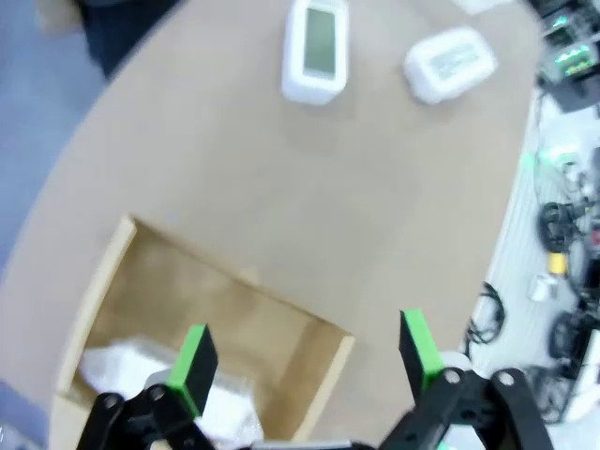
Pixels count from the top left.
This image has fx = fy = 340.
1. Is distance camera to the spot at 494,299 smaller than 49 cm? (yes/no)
no
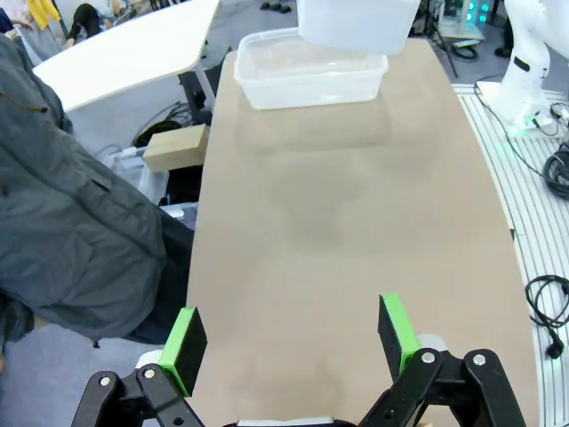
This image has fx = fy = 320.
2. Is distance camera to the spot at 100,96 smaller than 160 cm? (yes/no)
yes
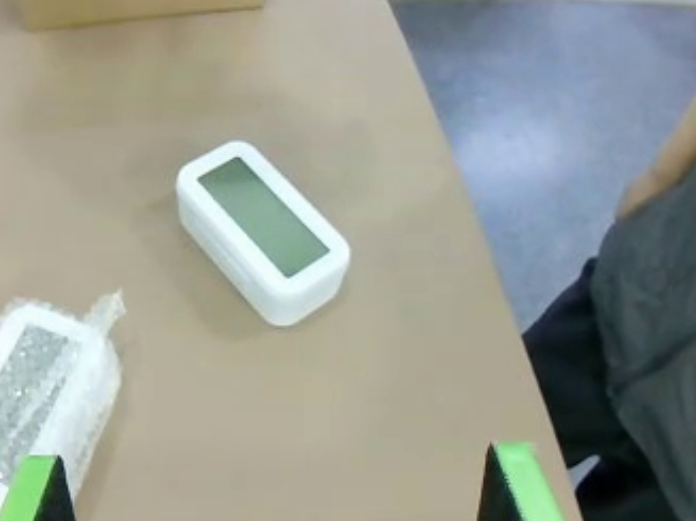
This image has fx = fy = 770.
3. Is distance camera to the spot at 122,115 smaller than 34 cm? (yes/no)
no
